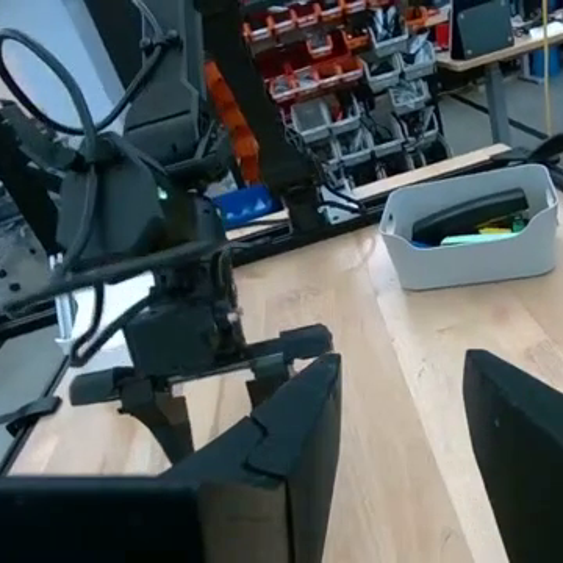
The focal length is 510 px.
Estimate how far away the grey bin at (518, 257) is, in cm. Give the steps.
Real size ≈ 18.3 cm
Edge pixels: (386, 244), (557, 215)
Apparent size = sqrt((557 - 386)^2 + (244 - 215)^2) = 173 px
Distance from the camera = focal length * real size / apparent size = 510 * 18.3 / 173 = 53.9 cm
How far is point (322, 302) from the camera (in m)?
0.638
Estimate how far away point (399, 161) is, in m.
2.454
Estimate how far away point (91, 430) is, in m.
0.540
